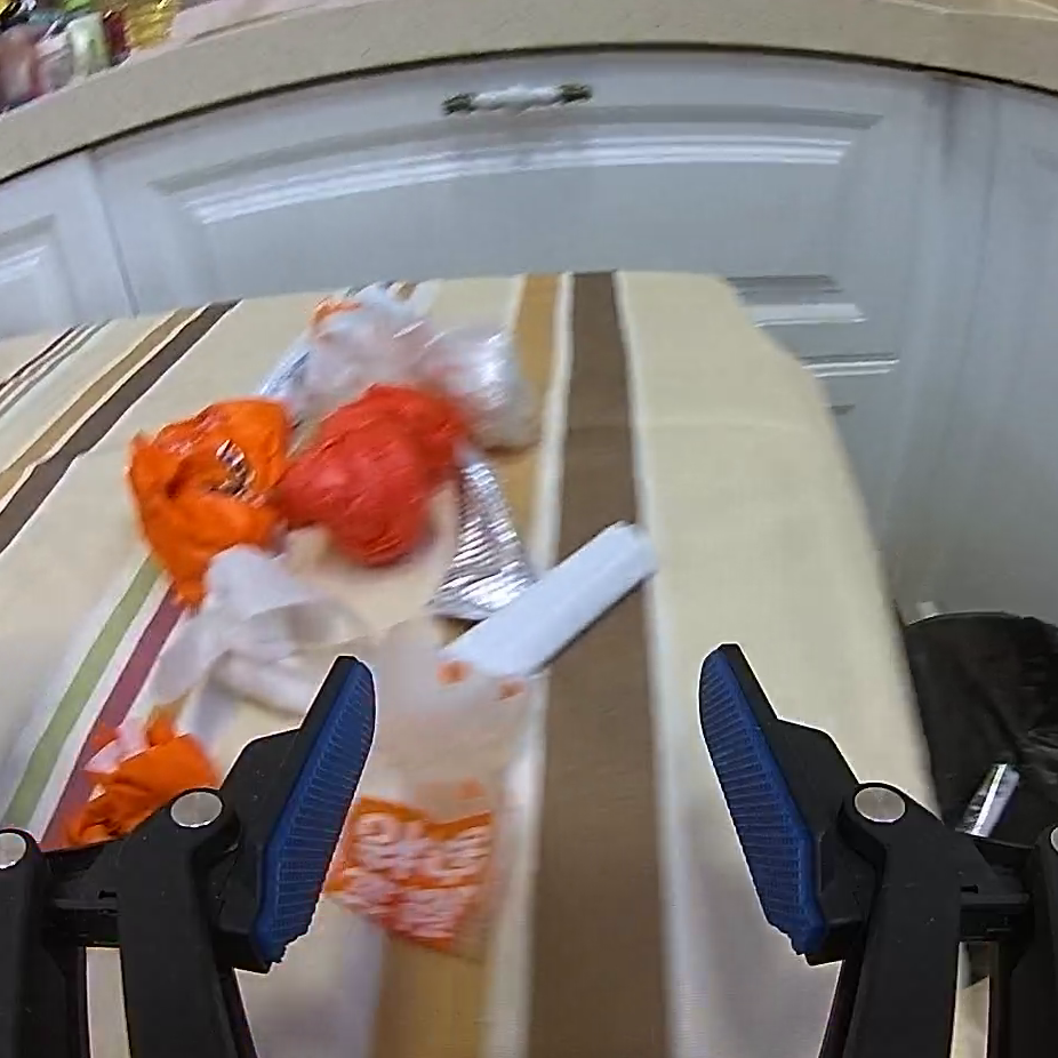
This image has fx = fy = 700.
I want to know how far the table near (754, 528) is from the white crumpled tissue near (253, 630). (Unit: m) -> I'd say 0.163 meters.
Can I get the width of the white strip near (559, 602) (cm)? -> Looks like 2.1 centimeters.
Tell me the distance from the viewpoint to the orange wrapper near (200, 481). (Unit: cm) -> Somewhere near 22.9 centimeters.
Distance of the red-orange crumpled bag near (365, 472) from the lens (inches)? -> Somewhere near 8.4 inches.
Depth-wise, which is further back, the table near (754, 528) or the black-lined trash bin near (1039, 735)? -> The black-lined trash bin is further.
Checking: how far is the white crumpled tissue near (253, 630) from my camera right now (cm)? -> About 17.3 centimeters from the camera.
